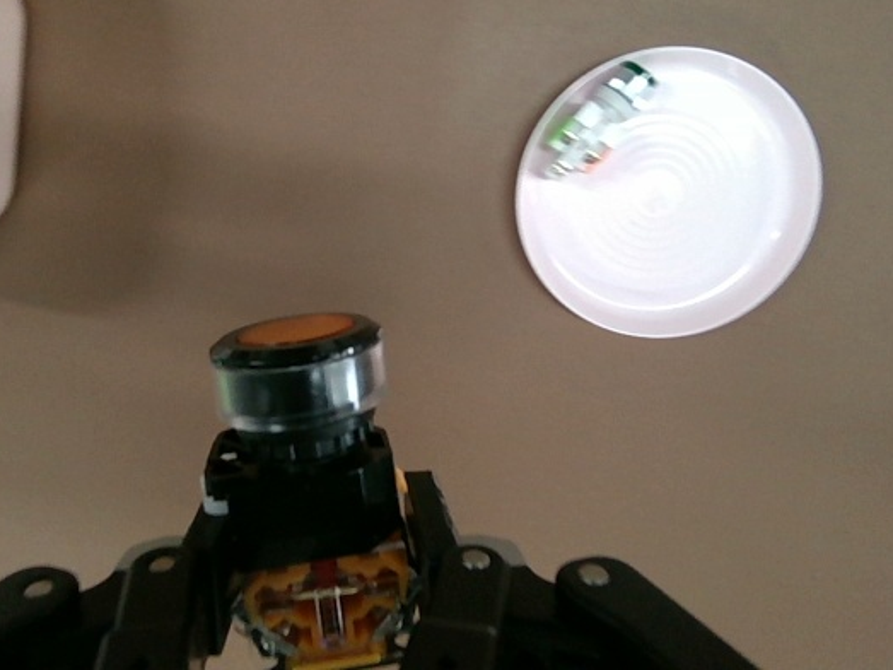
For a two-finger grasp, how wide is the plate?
18.7 centimeters
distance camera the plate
43.6 centimeters
